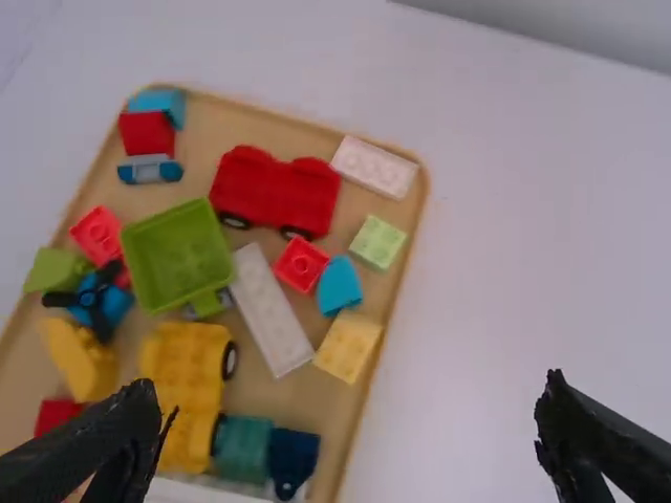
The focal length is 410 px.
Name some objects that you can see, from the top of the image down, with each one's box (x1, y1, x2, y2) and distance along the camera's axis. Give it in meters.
1. wooden tray: [0, 89, 429, 503]; 0.292 m
2. teal toy block: [127, 89, 186, 130]; 0.329 m
3. red toy block: [118, 111, 175, 158]; 0.323 m
4. white toy block: [331, 136, 418, 200]; 0.325 m
5. red toy car: [210, 146, 341, 240]; 0.308 m
6. green toy bin: [121, 198, 235, 318]; 0.293 m
7. red toy block: [69, 205, 130, 288]; 0.317 m
8. teal toy block: [349, 215, 407, 271]; 0.302 m
9. red toy block: [274, 237, 329, 294]; 0.296 m
10. white toy block: [230, 243, 315, 378]; 0.294 m
11. light green toy block: [23, 247, 93, 293]; 0.287 m
12. blue toy block: [317, 256, 363, 316]; 0.281 m
13. black toy propeller: [42, 259, 123, 345]; 0.286 m
14. blue toy block: [67, 274, 134, 327]; 0.294 m
15. yellow toy block: [312, 311, 383, 385]; 0.280 m
16. yellow toy block: [41, 318, 118, 402]; 0.270 m
17. yellow toy vehicle: [140, 322, 238, 474]; 0.277 m
18. teal toy block: [213, 416, 274, 485]; 0.265 m
19. blue toy block: [268, 429, 321, 501]; 0.251 m

